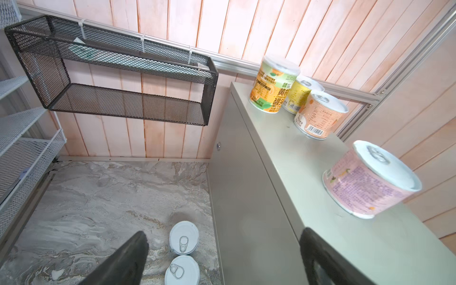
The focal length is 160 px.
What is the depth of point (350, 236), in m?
0.182
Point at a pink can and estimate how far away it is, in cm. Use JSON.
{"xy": [369, 180], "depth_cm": 18.1}
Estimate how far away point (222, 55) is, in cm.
44.4
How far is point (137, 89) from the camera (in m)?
0.474
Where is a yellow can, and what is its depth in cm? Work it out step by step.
Position in the image: (277, 73)
Edge pixels: (257, 76), (288, 92)
Span in the image = sqrt((288 - 257)**2 + (92 - 76)**2) = 35 px
True span ~ 6.8 cm
Depth = focal length * true span / span in the image = 160 * 6.8 / 35 = 31.1 cm
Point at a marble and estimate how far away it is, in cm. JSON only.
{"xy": [103, 201], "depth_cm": 46.7}
